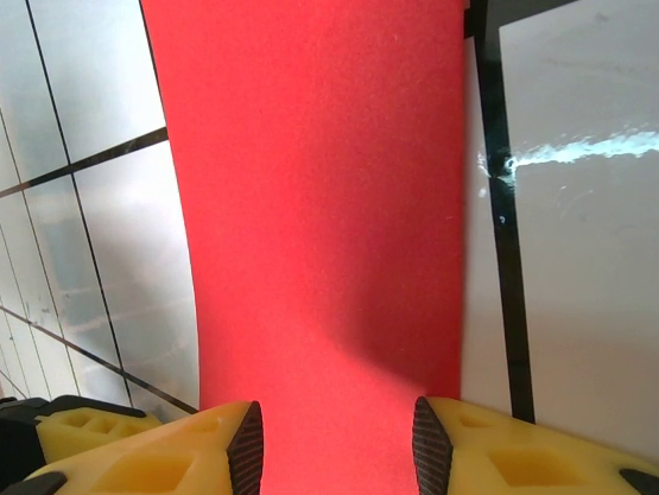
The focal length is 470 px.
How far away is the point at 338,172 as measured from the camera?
0.306 feet

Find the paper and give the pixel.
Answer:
(317, 198)

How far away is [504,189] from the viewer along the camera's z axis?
0.072 meters

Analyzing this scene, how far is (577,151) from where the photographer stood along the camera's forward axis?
0.208ft

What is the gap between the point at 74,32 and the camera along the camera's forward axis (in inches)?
6.75

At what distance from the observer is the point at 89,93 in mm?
175

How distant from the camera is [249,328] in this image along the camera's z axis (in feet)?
0.428

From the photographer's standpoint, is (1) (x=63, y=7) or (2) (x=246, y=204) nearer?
(2) (x=246, y=204)

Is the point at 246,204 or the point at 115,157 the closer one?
the point at 246,204

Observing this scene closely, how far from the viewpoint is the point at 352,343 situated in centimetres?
10.2

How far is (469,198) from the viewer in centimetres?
7.6

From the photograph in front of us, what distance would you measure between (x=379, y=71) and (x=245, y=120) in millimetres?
41

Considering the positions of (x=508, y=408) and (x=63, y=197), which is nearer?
(x=508, y=408)

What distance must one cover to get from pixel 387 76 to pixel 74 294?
9.35 inches

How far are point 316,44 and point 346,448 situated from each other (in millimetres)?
91

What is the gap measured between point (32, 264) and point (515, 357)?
1.069ft

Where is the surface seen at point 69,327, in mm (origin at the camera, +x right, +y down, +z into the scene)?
(-158, 48, 282)

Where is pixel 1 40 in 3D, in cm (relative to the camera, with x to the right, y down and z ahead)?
(-16.7, -10.5, 23.7)
